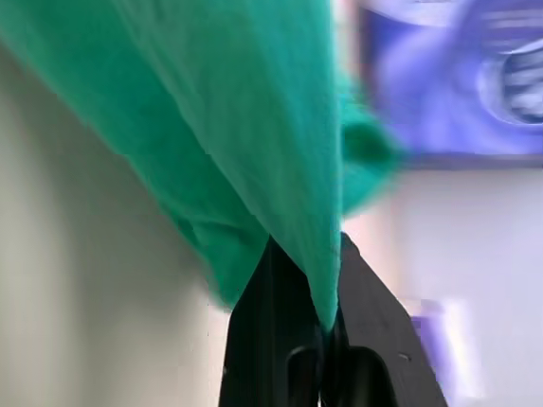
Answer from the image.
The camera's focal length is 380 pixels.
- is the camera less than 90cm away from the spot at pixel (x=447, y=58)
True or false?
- true
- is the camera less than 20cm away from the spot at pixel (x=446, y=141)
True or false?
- false
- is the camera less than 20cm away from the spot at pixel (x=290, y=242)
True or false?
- true
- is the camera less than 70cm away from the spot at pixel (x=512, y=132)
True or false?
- true
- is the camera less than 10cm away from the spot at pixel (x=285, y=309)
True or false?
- true
